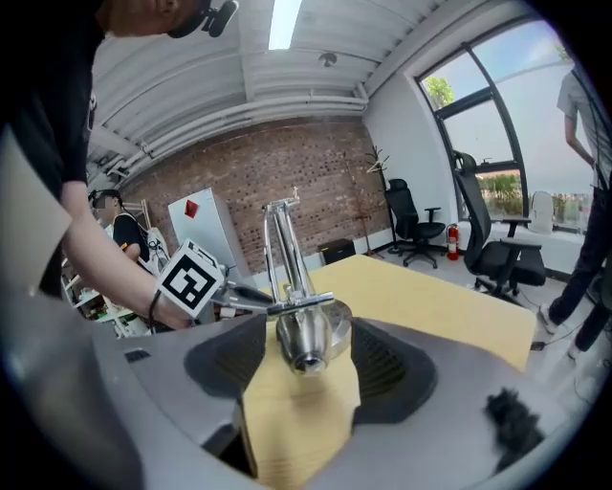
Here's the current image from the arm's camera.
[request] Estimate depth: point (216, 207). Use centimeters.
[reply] The camera is 128.8 cm from point (216, 207).
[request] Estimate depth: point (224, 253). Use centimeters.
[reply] The camera is 134.2 cm from point (224, 253).
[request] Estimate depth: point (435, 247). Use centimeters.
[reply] The camera is 171.4 cm from point (435, 247).
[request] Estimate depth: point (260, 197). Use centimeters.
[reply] The camera is 191.9 cm from point (260, 197).
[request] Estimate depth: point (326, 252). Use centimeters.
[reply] The camera is 174.0 cm from point (326, 252).
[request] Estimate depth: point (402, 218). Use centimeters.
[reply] The camera is 174.0 cm from point (402, 218).
